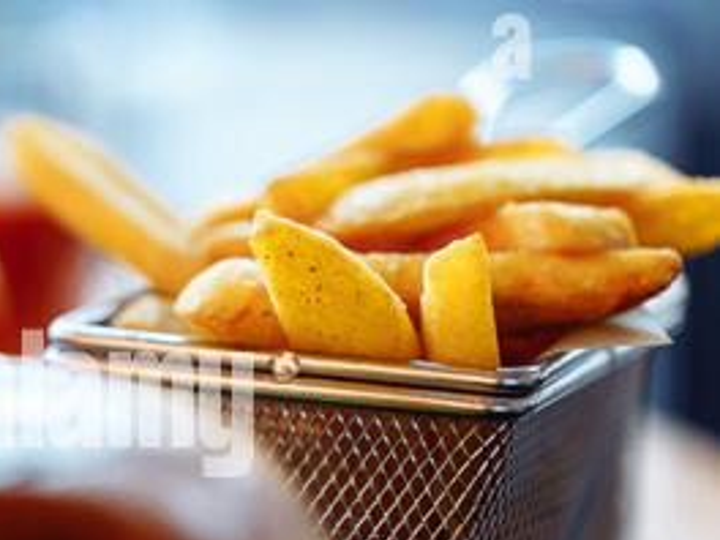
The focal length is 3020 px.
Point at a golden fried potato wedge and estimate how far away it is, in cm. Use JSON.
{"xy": [481, 192], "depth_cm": 52.0}
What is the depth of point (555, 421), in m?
0.531
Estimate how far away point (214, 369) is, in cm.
52.3
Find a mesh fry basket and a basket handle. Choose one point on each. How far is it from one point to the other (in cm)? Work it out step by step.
Mesh fry basket: pixel (445, 538), depth ≈ 51.6 cm
Basket handle: pixel (563, 88), depth ≈ 65.7 cm
Gap across the image ≈ 10.2 cm
Depth gap = 65.7 - 51.6 = 14.1 cm
Total distance = √(gap across the image² + depth gap²) = √(10.2² + 14.1²) = 17.4 cm
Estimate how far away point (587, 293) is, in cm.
50.7
